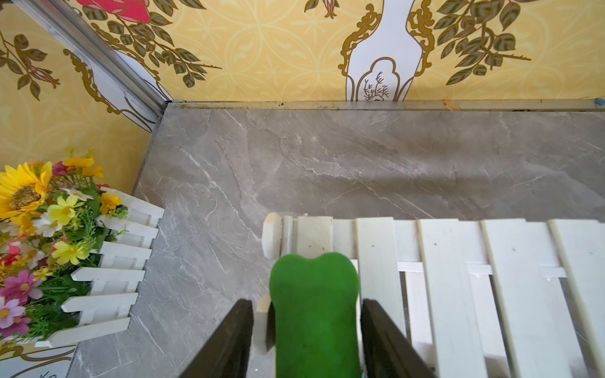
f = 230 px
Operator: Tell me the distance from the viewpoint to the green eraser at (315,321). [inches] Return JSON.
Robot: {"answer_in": 3.5}
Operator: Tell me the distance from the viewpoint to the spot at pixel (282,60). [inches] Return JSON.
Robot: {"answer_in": 17.0}
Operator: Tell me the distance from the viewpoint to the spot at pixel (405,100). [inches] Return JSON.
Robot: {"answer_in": 19.1}
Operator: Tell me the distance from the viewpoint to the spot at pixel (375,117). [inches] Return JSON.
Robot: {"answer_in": 18.4}
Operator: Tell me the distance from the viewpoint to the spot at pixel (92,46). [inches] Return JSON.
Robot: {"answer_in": 16.2}
